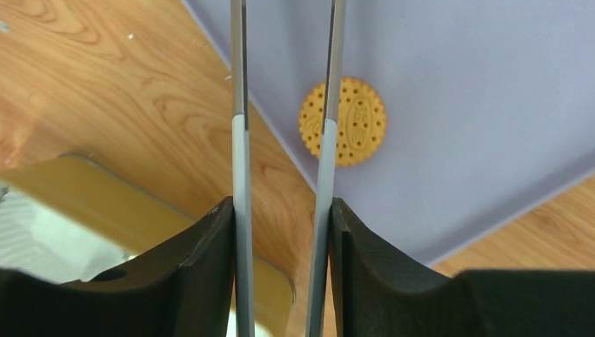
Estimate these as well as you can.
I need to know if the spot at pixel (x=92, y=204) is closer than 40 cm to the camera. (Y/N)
Y
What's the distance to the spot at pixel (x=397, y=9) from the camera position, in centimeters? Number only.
19.7
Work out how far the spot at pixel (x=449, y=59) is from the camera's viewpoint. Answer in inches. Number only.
7.9
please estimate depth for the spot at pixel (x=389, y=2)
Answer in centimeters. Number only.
19.7
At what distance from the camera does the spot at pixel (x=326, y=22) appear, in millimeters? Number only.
202
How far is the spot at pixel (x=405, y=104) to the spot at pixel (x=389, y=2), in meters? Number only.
0.055
